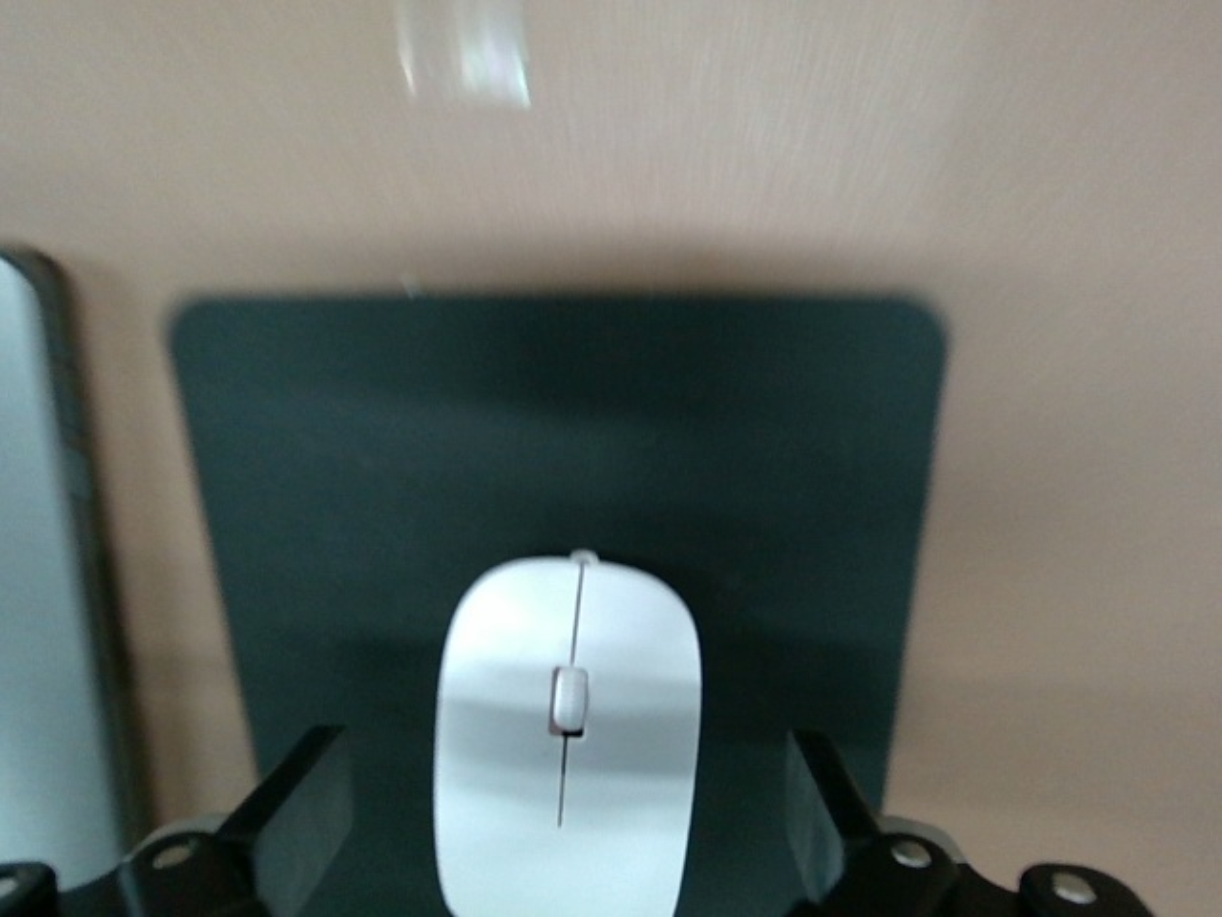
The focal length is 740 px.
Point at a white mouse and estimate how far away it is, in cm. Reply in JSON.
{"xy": [569, 660], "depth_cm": 16.8}
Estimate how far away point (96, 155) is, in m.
0.14
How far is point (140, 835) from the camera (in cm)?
19.7
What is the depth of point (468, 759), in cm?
17.2
